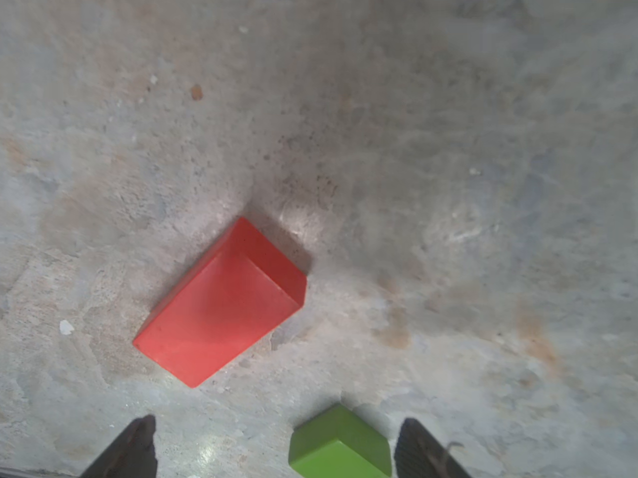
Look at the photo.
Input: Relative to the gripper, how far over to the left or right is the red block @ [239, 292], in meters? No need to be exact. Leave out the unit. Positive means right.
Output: -0.01
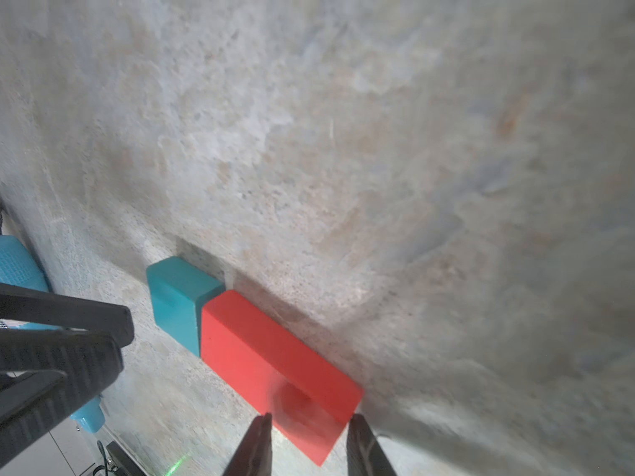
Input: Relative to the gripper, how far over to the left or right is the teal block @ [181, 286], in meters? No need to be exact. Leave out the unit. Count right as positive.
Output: -0.05
